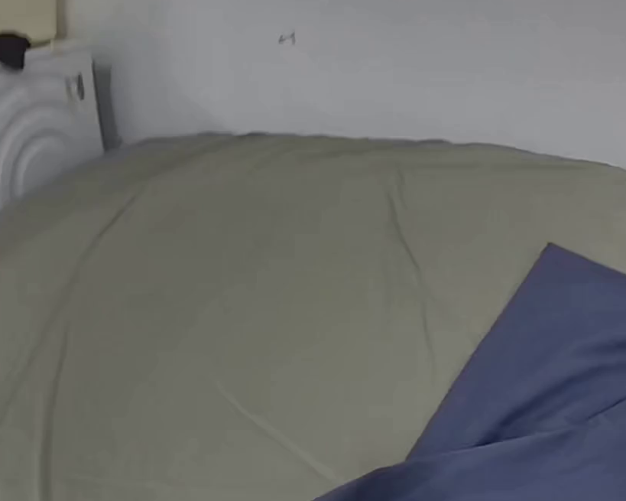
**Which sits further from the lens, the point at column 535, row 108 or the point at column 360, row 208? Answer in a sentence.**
I think the point at column 535, row 108.

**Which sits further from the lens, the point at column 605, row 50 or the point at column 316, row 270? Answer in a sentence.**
I think the point at column 605, row 50.

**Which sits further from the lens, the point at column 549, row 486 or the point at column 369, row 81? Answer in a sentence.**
I think the point at column 369, row 81.

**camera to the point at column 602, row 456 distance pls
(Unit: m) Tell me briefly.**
Depth: 0.210 metres.

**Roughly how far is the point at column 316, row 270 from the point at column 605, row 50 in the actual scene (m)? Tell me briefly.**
Straight line: 1.034 metres.

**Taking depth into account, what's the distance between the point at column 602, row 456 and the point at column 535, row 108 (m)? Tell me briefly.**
Straight line: 1.059 metres.

